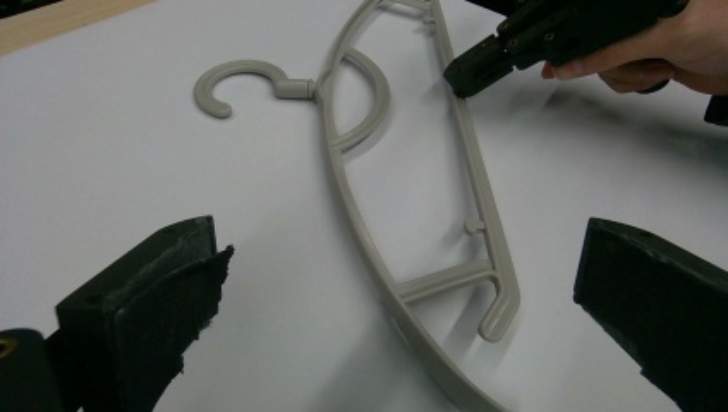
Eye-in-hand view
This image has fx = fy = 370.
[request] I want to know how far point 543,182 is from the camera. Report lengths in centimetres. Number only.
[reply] 24.5
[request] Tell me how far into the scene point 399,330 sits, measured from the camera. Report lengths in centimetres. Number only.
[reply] 17.5
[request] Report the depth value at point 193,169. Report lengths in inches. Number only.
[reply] 8.8
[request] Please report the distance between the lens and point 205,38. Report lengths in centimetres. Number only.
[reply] 30.8
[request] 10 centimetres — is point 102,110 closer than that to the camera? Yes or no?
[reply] No
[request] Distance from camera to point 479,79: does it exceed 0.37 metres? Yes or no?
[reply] No
